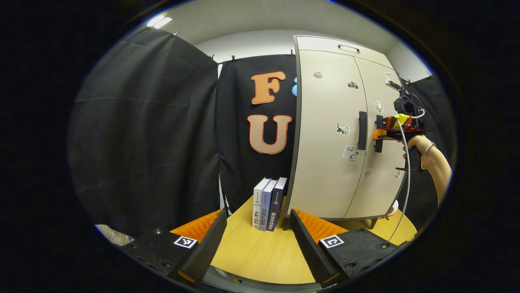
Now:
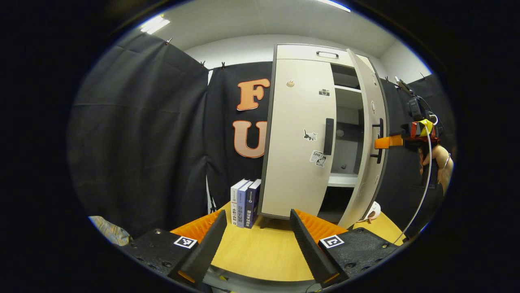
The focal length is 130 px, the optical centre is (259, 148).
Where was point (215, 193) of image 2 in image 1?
[227, 193]
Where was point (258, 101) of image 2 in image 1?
[275, 94]
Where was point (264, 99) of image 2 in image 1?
[281, 92]
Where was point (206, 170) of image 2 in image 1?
[218, 168]
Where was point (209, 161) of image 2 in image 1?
[222, 158]
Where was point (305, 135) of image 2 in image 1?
[338, 129]
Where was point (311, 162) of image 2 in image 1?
[344, 158]
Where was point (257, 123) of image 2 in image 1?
[275, 118]
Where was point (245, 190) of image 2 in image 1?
[270, 191]
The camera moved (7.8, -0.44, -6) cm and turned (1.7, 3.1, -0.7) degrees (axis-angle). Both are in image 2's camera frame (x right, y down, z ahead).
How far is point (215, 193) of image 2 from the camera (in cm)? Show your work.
Match in image 1: (227, 193)
Lens distortion: too large to triangulate
Depth ≈ 113.9 cm
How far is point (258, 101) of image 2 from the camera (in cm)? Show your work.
Match in image 1: (275, 94)
Lens distortion: too large to triangulate
Depth ≈ 98.5 cm
